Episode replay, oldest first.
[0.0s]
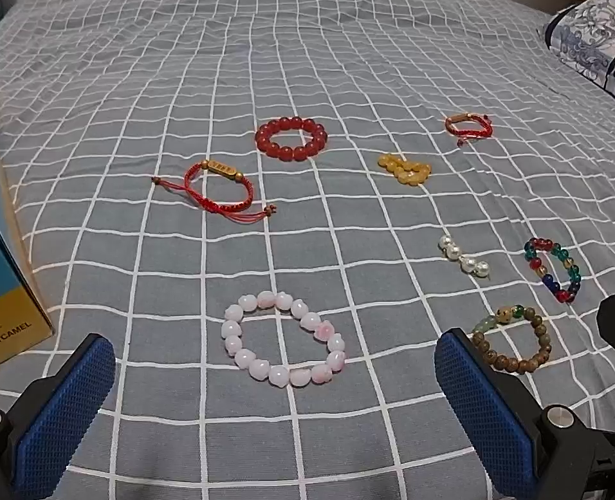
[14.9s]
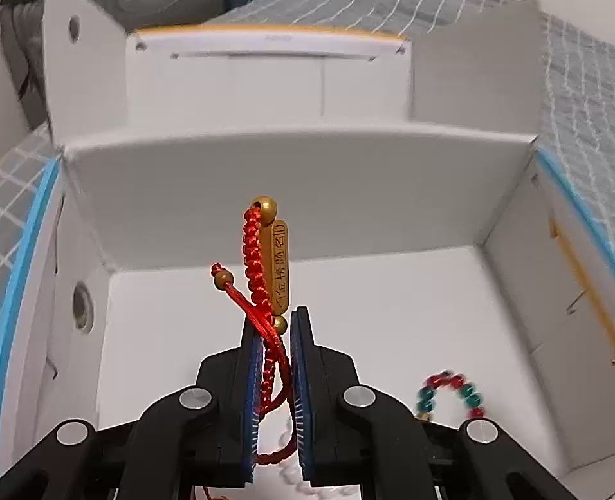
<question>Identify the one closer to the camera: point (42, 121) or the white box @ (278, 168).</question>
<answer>white box @ (278, 168)</answer>
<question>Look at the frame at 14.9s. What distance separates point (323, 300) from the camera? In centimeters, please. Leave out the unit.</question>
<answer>29.3</answer>
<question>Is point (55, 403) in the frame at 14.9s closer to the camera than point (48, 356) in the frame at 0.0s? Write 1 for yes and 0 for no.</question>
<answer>1</answer>
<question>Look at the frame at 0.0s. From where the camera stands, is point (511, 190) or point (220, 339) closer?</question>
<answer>point (220, 339)</answer>
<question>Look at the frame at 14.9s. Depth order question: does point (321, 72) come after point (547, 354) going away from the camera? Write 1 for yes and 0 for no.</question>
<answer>1</answer>
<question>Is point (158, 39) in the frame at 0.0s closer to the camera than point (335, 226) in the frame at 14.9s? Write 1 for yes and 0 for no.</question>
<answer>0</answer>
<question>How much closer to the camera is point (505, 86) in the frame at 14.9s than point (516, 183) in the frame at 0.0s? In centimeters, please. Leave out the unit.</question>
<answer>9.1</answer>
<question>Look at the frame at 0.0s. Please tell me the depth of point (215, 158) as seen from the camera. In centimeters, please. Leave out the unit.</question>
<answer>36.0</answer>
